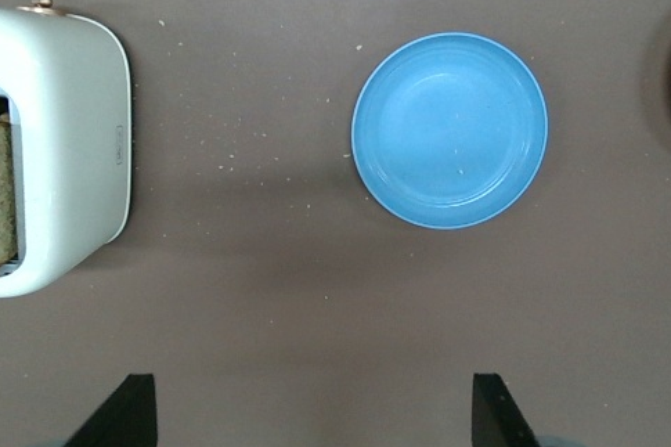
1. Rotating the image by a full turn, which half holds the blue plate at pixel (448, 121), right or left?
right
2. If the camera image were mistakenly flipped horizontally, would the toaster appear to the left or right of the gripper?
right
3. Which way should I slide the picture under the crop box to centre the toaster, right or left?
right
